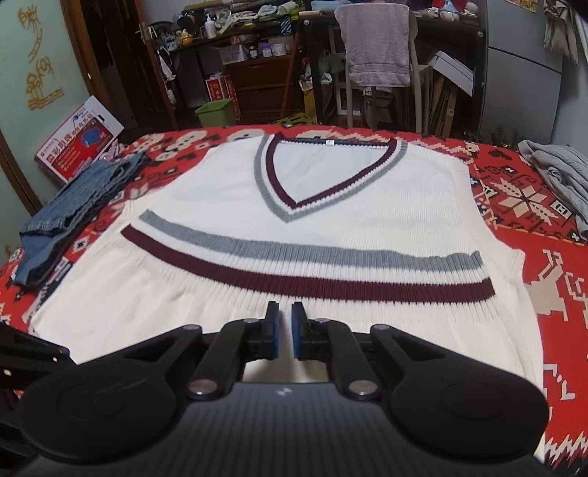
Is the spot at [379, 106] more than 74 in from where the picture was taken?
no
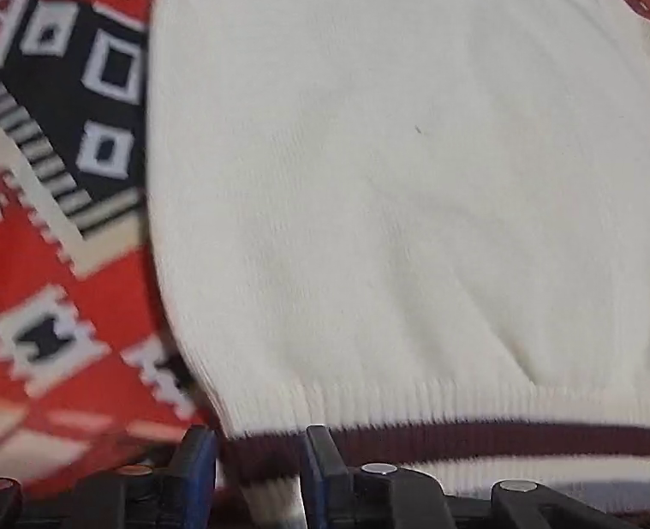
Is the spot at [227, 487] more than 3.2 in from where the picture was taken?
yes
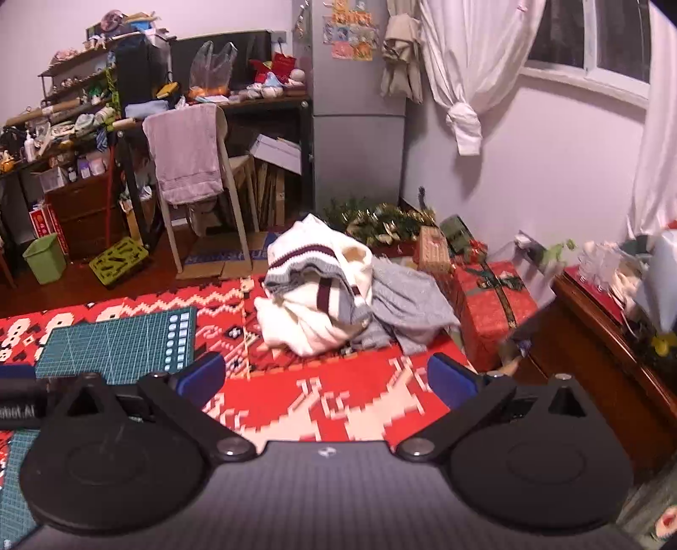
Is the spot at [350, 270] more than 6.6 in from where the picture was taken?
yes
